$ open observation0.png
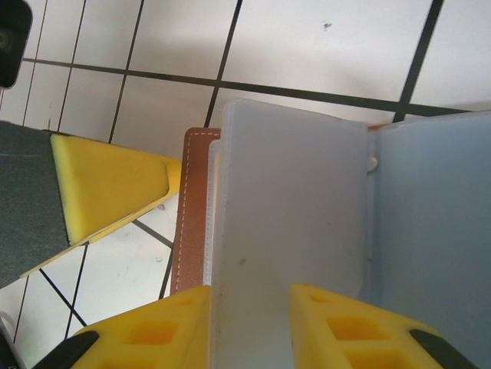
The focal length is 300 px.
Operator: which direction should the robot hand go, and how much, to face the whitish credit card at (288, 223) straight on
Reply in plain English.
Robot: 1.1 centimetres to the right and 2.1 centimetres up to line up with the whitish credit card at (288, 223).
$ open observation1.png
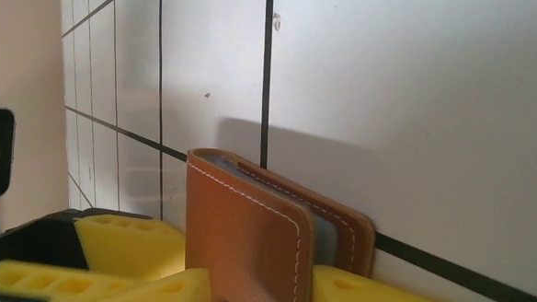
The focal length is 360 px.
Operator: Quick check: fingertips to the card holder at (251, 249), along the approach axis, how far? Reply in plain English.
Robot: 0.8 centimetres forward.
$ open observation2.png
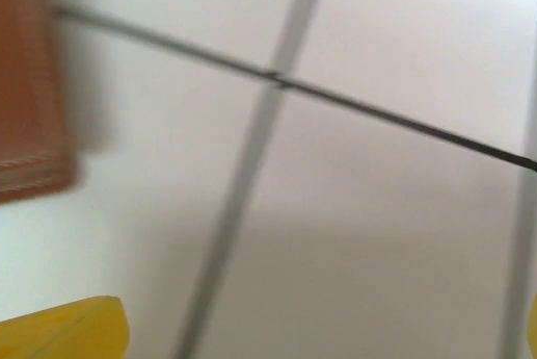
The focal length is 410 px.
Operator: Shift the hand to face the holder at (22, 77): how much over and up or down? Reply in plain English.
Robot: 8.6 centimetres to the left and 4.3 centimetres up to line up with the holder at (22, 77).
